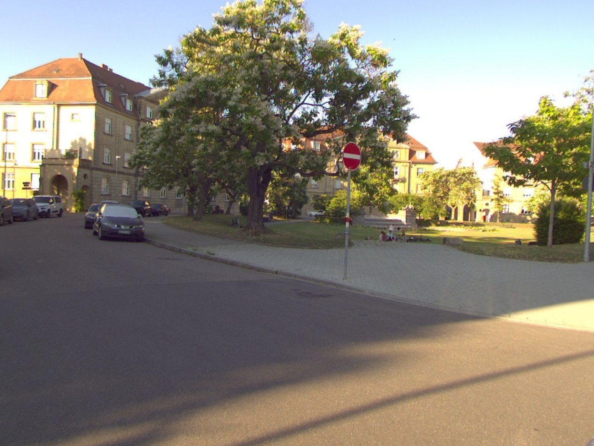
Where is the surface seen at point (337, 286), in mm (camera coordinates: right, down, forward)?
(788, 1225, 9353)

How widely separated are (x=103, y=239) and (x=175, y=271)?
918 cm

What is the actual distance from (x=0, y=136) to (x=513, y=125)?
62323mm

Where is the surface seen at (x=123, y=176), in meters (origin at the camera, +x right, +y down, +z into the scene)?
(-25.65, -6.64, 64.66)

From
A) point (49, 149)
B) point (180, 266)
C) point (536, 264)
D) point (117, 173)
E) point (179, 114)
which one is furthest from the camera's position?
point (117, 173)

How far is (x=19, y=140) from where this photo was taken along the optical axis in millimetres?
57176

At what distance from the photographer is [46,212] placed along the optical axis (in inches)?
1342

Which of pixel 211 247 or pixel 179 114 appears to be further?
pixel 179 114

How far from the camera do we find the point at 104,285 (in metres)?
7.59

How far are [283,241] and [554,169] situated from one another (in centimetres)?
1149

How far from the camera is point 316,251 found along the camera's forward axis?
14448mm

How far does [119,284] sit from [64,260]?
3.93 metres

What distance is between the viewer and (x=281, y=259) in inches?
496

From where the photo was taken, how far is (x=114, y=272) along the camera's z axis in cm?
902

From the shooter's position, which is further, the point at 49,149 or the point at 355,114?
the point at 49,149

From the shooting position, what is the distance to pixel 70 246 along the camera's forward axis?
1336 centimetres

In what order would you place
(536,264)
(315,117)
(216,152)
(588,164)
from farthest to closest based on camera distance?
(216,152) > (315,117) > (588,164) > (536,264)

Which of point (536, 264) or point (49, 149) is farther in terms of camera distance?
point (49, 149)

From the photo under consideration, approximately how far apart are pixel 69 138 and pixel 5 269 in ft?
180

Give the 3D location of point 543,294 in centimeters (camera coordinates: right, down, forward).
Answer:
(471, 133, 942)

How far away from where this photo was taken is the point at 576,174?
20053 mm

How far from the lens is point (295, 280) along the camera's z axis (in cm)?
967

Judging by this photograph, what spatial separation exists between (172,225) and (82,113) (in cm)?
3908
